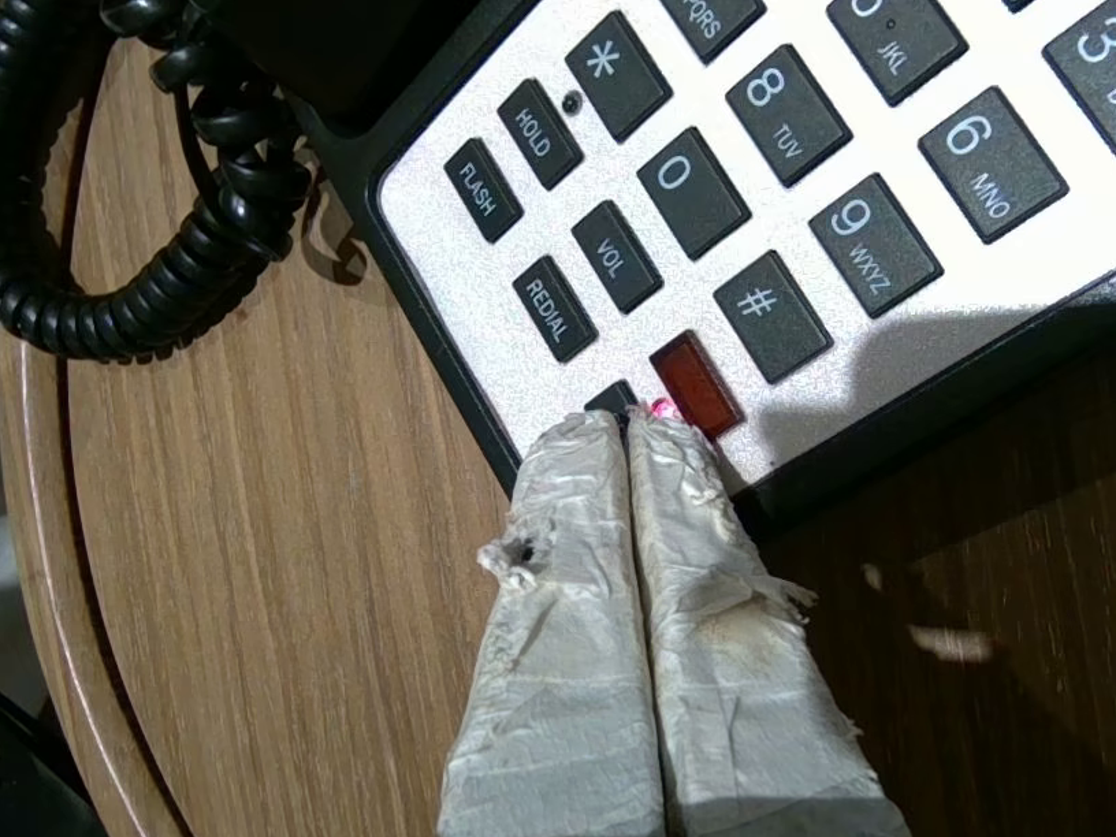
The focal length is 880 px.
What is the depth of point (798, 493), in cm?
11.7
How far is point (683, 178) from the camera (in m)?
0.118
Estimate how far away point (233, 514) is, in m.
0.206
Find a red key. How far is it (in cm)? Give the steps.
Pixel: (696, 383)
Edge pixels: (669, 342), (723, 433)
Apparent size = sqrt((723 - 669)^2 + (433 - 342)^2) = 106 px
Actual size: about 1.5 cm
Distance from the camera = focal length * actual size / apparent size = 880 * 1.5 / 106 = 12.5 cm
